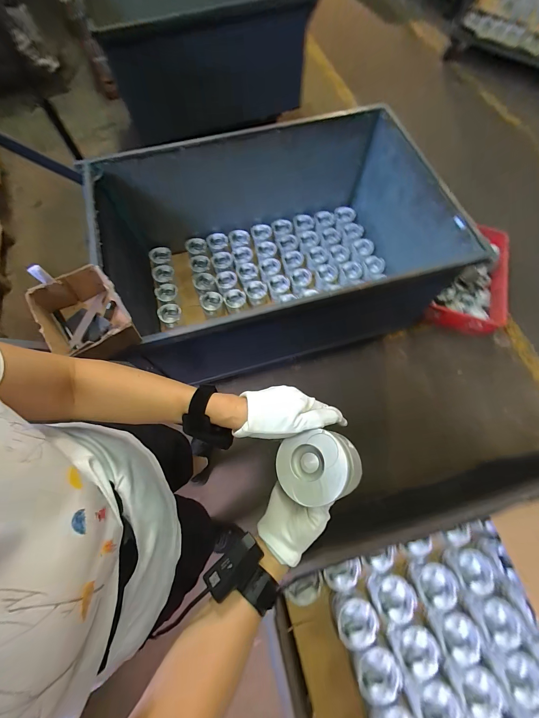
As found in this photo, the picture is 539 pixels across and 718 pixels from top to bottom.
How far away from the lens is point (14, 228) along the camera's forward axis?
5.098 ft

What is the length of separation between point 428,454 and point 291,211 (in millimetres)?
1245

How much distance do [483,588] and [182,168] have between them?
1.54m

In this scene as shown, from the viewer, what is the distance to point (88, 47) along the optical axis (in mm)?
1462

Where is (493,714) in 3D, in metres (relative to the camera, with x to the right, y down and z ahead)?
(0.474, 0.753, 0.583)

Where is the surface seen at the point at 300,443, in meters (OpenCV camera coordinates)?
(0.039, 0.108, 0.350)

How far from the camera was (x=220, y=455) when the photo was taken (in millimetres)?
1188

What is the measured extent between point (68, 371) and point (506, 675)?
42.05 inches

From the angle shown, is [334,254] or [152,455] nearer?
[152,455]

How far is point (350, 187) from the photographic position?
4.193 ft

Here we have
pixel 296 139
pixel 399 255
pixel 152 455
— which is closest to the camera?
pixel 152 455

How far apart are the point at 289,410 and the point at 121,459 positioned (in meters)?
0.23

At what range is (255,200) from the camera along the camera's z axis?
121.8 centimetres

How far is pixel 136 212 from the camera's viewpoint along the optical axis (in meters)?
1.04

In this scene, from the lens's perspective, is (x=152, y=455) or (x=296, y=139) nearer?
(x=152, y=455)

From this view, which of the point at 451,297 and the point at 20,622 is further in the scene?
the point at 451,297

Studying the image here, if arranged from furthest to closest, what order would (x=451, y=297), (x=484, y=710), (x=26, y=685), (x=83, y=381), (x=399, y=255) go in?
(x=451, y=297) → (x=399, y=255) → (x=484, y=710) → (x=83, y=381) → (x=26, y=685)

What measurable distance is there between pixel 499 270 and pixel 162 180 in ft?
5.28

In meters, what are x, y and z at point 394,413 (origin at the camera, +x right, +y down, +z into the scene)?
(0.541, 0.234, 1.191)

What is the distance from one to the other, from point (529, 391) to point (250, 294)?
1.35m

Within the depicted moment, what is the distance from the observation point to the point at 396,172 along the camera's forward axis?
3.544 ft

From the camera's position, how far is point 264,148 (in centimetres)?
100.1

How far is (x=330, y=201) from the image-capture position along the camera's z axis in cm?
131.1
